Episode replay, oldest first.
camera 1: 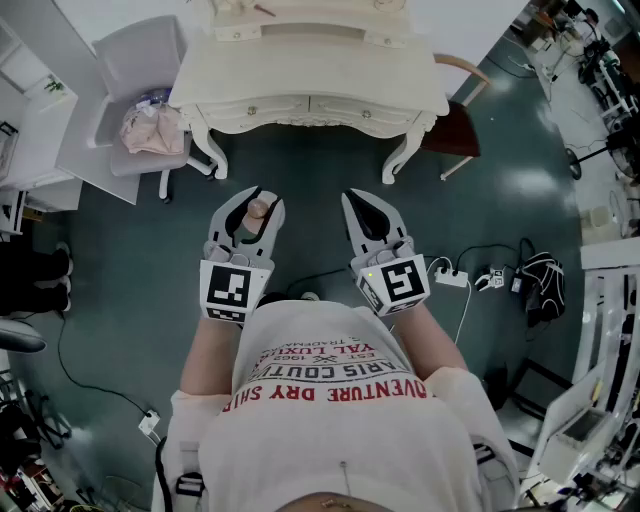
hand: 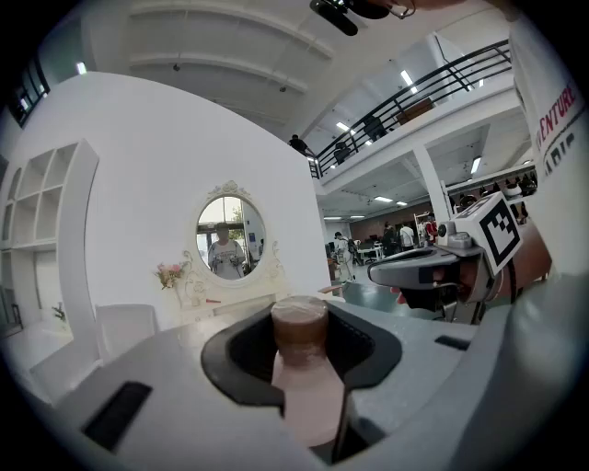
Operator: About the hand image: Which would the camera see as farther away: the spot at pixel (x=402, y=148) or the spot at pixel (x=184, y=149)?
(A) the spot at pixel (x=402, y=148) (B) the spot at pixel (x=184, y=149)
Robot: (A)
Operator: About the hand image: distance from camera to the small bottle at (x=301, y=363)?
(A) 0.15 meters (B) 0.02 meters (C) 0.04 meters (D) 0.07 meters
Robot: (D)
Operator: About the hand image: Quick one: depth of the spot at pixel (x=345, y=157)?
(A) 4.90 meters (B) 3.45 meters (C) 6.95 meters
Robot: (B)
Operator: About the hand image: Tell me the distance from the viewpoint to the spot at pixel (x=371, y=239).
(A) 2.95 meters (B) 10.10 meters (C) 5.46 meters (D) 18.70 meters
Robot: (C)
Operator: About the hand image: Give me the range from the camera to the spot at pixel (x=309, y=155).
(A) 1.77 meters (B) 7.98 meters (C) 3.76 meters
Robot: (C)
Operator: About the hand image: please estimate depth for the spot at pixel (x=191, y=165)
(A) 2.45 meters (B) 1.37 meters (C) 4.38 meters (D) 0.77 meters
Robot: (D)
